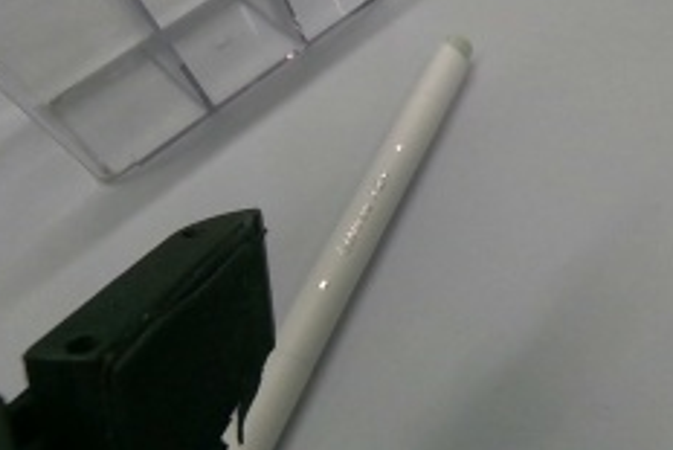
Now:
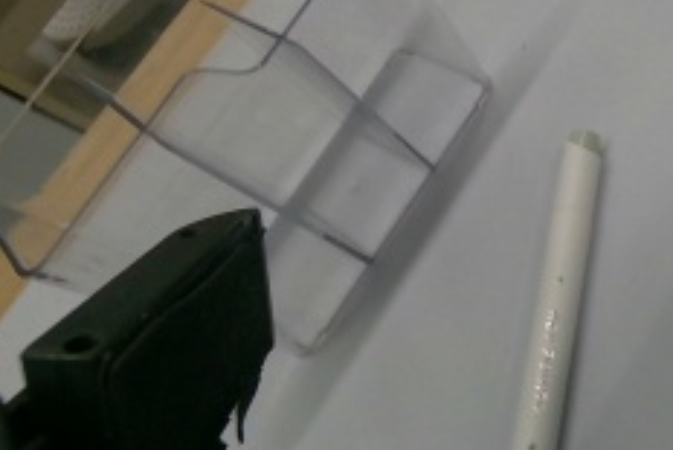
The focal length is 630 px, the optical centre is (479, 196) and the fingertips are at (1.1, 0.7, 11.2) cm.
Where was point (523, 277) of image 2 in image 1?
[365, 148]
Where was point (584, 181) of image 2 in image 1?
[448, 76]
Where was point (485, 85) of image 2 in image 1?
out of view
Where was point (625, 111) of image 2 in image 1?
[504, 39]
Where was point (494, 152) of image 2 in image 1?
[370, 45]
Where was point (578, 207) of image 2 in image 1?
[436, 96]
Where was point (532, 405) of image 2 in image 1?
[337, 246]
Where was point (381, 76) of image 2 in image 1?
out of view
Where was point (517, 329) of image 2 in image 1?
[346, 186]
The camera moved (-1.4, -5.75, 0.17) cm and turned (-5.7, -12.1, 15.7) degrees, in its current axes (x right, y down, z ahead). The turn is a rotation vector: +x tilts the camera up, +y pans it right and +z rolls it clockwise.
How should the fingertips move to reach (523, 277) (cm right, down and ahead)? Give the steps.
Match in image 1: (365, 148)
Lens distortion: small
Corrected for the turn = (365, 148) rotated by (5.7, 12.1, -15.7) degrees = (480, 101)
Parallax in y = 101 - 277 = -176 px
Pixels from centre = 101 - 196 = -95 px
Depth = (focal length × move down - pixels from centre × move ahead) / parallax = (630 × (-5.75) - (-95) × 0.17) / (-176) = (-3622.5 - (-16.15)) / (-176) = -3606.35 / (-176) = 20.5 cm
Right of the camera = (x - centre x) × depth / focal length = (523 - 479) × 20.5 / 630 = 1.4 cm
Down from the camera = (y - centre y) × depth / focal length = (277 - 196) × 20.5 / 630 = 2.6 cm
From the fingertips = (right, down, depth) - fingertips = (1.4, 2.6, 20.5) - (1.1, 0.7, 11.2) = (0.3, 1.9, 9.3) cm
Between the fingers? no
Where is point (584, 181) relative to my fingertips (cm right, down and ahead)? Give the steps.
Match in image 1: (448, 76)
Lens distortion: small
Corrected for the turn = (448, 76) rotated by (5.7, 12.1, -15.7) degrees = (540, 4)
Parallax in y = 4 - 181 = -177 px
Pixels from centre = 4 - 196 = -192 px
Depth = (focal length × move down - pixels from centre × move ahead) / parallax = (630 × (-5.75) - (-192) × 0.17) / (-177) = (-3622.5 - (-32.64)) / (-177) = -3589.86 / (-177) = 20.3 cm
Right of the camera = (x - centre x) × depth / focal length = (584 - 479) × 20.3 / 630 = 3.4 cm
Down from the camera = (y - centre y) × depth / focal length = (181 - 196) × 20.3 / 630 = -0.5 cm
From the fingertips = (right, down, depth) - fingertips = (3.4, -0.5, 20.3) - (1.1, 0.7, 11.2) = (2.3, -1.2, 9.1) cm
Between the fingers? no
